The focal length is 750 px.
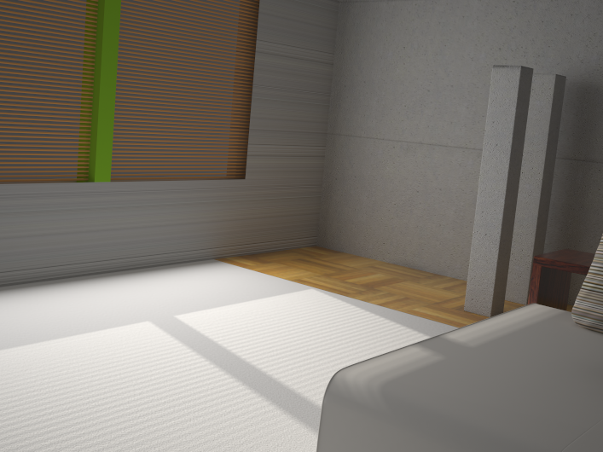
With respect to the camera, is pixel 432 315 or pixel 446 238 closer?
pixel 432 315

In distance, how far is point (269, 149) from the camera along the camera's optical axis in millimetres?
6554

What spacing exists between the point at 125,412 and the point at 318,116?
4403 mm

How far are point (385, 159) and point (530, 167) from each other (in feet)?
4.97

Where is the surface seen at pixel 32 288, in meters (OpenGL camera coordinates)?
(-1.73, -0.40, -4.80)

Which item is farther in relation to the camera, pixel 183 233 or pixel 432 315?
pixel 183 233

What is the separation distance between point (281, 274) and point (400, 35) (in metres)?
2.37

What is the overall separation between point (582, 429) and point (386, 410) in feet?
1.65

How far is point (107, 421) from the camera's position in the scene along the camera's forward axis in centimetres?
297

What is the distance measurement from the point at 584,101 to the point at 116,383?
159 inches

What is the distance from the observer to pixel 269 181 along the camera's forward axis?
6.62 metres

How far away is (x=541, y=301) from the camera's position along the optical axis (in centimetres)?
351

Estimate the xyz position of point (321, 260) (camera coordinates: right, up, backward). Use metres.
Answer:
(0.17, -0.30, -6.62)

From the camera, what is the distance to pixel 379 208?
6.82 meters

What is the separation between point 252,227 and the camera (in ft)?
21.5

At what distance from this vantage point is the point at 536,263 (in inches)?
136

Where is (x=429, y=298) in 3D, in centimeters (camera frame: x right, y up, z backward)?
(93, -53, -557)

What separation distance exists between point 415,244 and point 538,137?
60.7 inches

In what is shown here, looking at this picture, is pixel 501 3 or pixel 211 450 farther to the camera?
pixel 501 3

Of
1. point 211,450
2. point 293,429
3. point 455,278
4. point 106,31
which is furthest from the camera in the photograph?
point 455,278

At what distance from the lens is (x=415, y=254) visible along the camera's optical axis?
6625 mm

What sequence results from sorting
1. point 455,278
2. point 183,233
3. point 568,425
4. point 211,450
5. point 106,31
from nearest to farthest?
point 568,425, point 211,450, point 106,31, point 183,233, point 455,278

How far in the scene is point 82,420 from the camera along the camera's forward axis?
9.72 ft
